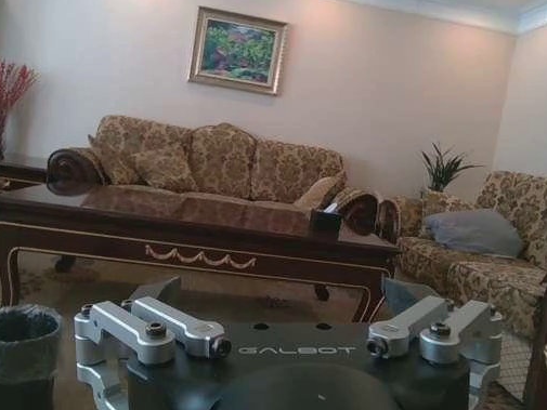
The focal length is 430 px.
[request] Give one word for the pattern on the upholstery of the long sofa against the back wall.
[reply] Floral
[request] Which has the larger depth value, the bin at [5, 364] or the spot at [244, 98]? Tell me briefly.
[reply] I'd go with the spot at [244, 98].
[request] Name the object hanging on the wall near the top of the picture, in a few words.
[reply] A framed painting
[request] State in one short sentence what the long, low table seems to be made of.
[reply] The table seems to be made of dark, polished wood.
